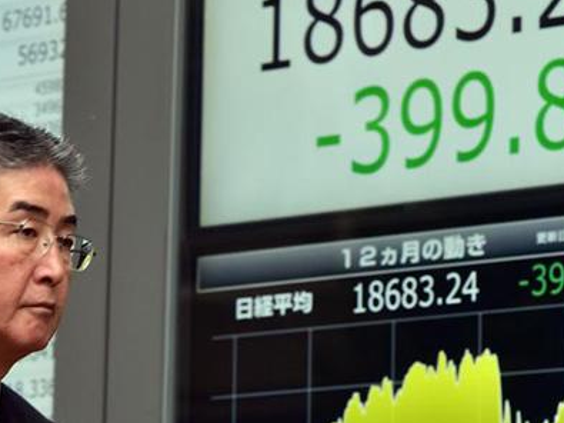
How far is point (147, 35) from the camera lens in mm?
8799

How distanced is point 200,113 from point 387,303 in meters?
0.86

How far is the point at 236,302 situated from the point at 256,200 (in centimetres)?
25

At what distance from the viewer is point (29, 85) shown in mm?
9177

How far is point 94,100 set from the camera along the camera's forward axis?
8.90 m

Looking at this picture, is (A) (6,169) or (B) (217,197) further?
(B) (217,197)

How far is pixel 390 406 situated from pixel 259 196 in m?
0.71

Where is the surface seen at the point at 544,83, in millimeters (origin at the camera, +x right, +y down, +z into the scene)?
(597, -291, 7868)

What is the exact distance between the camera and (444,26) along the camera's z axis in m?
8.11

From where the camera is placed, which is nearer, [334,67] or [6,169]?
[6,169]

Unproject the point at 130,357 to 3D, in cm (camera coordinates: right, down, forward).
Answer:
(-38, 37, 863)

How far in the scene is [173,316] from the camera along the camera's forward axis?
336 inches

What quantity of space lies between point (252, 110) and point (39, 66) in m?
0.90

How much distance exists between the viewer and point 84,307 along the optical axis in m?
8.78

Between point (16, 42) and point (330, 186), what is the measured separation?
1.35m

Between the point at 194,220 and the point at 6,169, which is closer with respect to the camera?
the point at 6,169

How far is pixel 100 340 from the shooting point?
343 inches

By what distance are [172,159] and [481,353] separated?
3.87 ft

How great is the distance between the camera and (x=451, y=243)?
7.93 metres

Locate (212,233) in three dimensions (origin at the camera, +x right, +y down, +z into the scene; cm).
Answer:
(-17, 5, 849)

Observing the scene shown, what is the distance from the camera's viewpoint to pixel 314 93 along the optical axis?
8.35 m
